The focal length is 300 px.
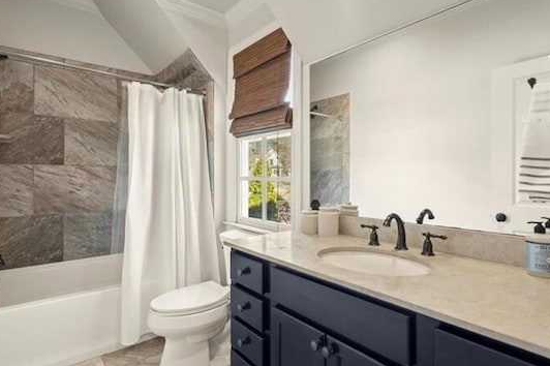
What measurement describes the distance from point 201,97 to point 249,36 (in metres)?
0.61

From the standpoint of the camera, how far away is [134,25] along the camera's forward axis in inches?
97.9

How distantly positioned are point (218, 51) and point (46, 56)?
4.92 feet

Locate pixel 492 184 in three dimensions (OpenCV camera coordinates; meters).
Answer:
(0.75, 0.00, 1.03)

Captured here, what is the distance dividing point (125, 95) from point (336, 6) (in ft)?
5.51

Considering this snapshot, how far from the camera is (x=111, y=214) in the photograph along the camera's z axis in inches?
103

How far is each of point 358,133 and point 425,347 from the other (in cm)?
98

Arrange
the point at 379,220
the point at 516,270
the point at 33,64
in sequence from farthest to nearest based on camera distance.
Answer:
the point at 33,64
the point at 379,220
the point at 516,270

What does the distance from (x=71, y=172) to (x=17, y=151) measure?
397mm

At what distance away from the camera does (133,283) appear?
6.68ft

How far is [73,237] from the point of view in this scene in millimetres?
2575

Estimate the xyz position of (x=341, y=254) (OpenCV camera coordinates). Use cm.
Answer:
(28, 30, 126)

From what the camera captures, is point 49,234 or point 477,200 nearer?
point 477,200

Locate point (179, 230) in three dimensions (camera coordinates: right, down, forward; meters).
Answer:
(-0.71, 0.35, 2.21)

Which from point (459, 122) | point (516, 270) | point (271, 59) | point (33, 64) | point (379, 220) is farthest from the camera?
point (33, 64)

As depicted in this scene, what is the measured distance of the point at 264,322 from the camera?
1173 millimetres

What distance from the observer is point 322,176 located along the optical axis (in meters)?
1.60

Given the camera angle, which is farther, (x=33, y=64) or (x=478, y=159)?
(x=33, y=64)

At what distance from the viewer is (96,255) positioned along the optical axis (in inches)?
104

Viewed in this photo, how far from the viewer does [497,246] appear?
101 centimetres

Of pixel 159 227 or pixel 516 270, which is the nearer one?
pixel 516 270

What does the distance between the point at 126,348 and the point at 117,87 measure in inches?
85.8

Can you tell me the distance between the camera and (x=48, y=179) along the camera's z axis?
2.47m
